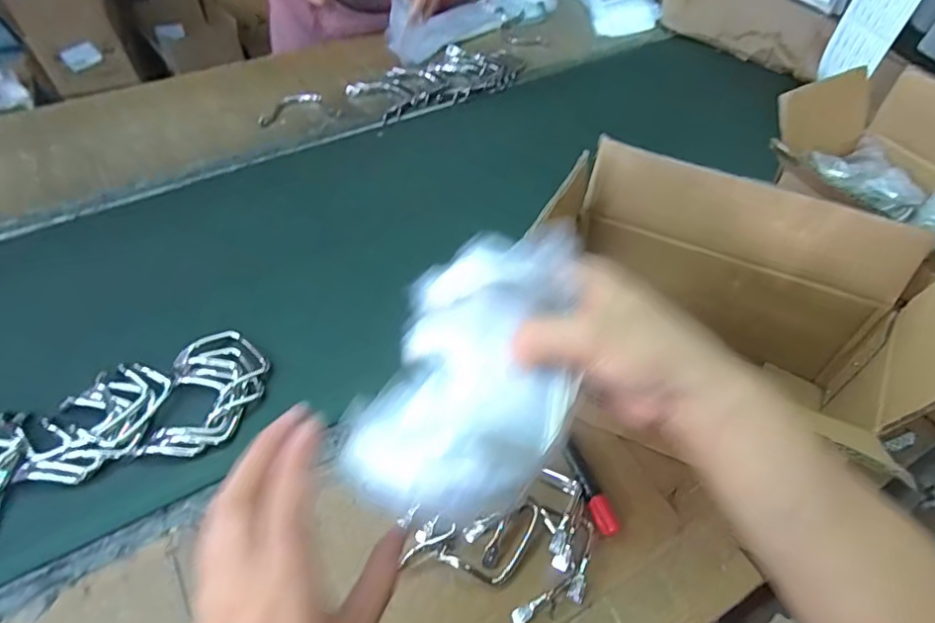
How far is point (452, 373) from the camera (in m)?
0.25
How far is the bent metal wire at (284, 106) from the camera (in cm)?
94.4
